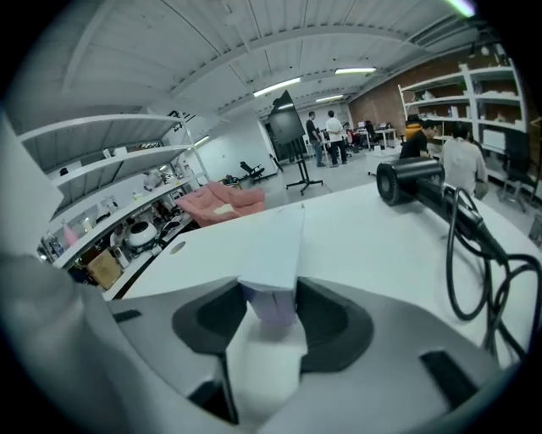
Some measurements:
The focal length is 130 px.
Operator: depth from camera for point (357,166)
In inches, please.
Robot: 107.1 inches.
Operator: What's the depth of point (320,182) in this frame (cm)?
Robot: 250.3 centimetres.
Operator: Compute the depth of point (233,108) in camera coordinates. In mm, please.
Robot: 3204 millimetres.
